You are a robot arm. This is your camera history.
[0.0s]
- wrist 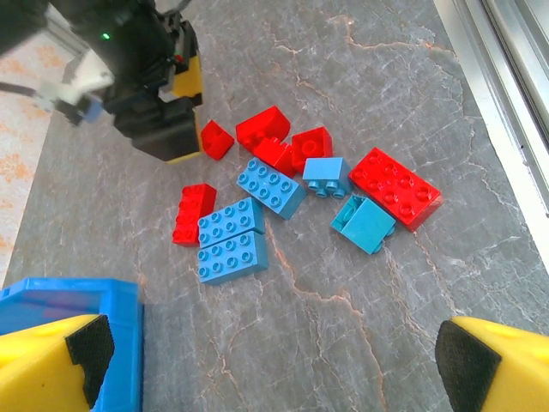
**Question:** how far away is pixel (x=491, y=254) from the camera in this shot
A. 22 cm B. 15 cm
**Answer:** A.

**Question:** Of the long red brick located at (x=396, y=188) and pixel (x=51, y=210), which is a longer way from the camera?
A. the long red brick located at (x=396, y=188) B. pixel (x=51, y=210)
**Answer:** B.

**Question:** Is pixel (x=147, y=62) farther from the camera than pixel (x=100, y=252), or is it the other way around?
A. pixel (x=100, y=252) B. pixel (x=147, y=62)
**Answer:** A.

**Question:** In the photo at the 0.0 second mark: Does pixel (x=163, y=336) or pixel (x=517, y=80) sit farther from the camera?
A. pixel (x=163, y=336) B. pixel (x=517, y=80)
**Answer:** A.

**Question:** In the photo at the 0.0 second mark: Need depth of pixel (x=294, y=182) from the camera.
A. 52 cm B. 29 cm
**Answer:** B.

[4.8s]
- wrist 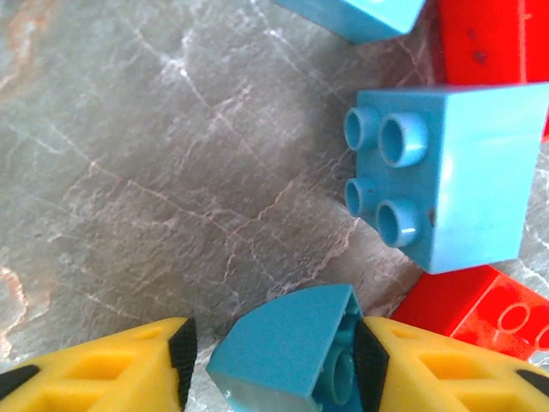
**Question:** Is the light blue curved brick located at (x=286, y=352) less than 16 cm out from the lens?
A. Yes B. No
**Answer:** A.

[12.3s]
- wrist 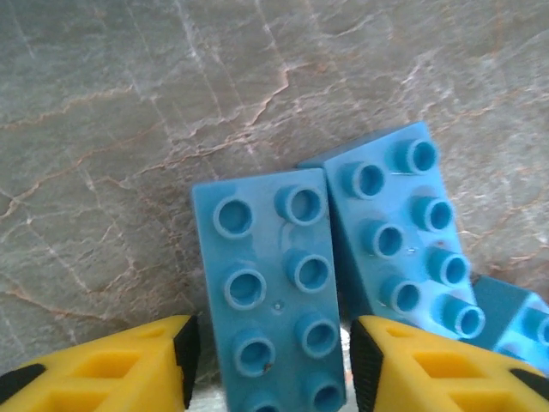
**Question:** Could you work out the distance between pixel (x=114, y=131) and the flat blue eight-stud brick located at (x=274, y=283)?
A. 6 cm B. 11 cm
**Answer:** A.

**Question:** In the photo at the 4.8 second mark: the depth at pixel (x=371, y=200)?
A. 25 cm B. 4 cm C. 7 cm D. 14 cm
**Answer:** C.

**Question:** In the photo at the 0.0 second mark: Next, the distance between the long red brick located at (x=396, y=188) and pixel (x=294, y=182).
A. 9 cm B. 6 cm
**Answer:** A.

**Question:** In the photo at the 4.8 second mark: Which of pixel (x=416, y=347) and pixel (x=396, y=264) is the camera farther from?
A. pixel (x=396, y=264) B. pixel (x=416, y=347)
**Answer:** A.

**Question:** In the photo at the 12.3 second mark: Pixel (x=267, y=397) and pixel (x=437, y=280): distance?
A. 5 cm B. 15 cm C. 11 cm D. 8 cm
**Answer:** A.

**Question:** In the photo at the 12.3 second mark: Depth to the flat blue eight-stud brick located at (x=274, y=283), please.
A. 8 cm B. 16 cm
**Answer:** A.

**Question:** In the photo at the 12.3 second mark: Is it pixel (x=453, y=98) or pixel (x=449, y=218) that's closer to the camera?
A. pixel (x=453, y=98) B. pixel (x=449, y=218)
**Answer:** B.

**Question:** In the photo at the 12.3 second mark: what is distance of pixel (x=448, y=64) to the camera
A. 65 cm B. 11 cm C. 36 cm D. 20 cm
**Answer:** B.

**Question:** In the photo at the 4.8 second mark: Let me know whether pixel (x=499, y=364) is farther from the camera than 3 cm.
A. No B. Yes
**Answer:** B.

